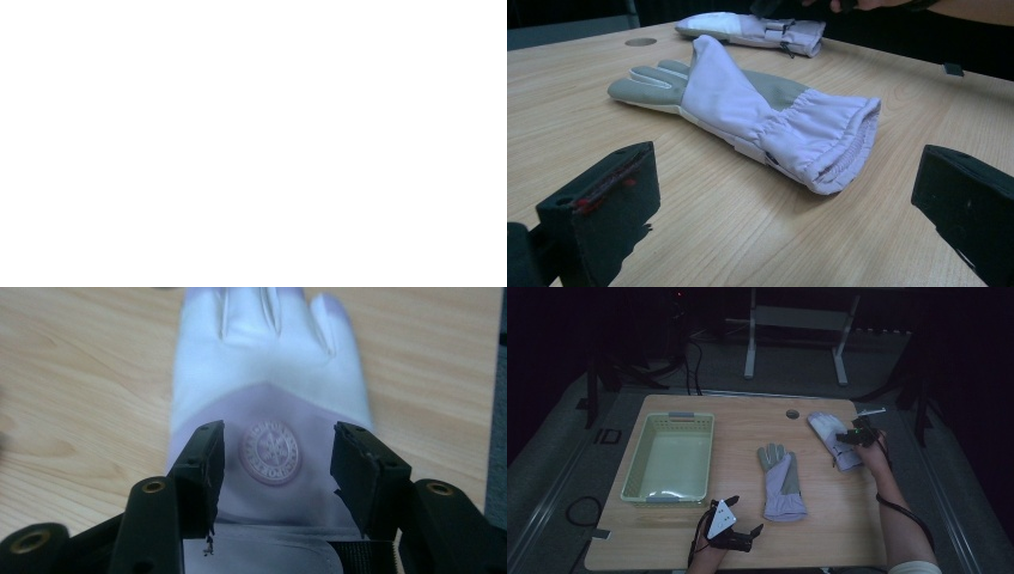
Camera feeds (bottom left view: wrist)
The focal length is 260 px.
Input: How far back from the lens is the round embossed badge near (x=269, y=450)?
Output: It's 10.4 cm away.
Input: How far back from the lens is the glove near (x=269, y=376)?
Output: It's 12.7 cm away.
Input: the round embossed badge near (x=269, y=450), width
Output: I'd say 2.2 cm.
